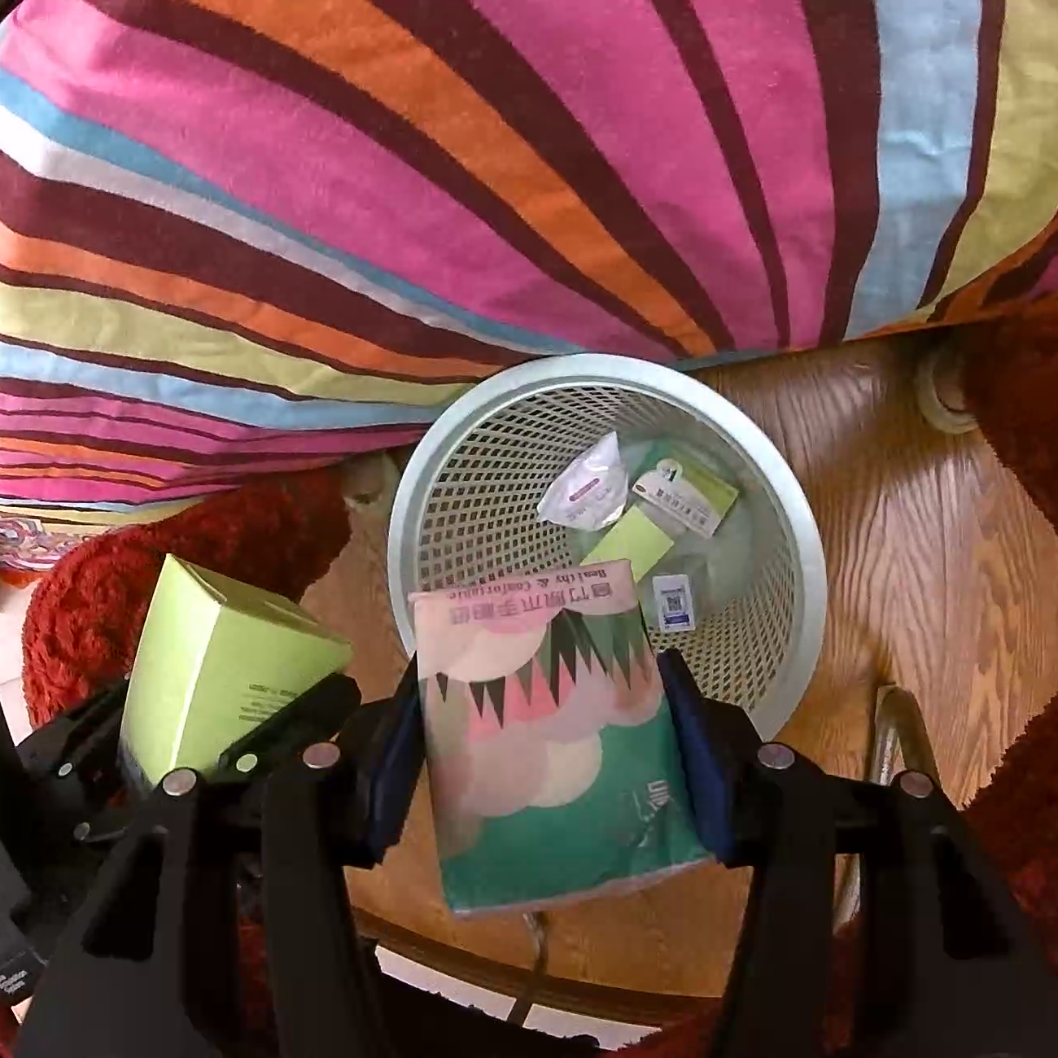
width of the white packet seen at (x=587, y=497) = 7 cm
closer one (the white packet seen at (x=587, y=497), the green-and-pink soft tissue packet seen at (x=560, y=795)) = the green-and-pink soft tissue packet
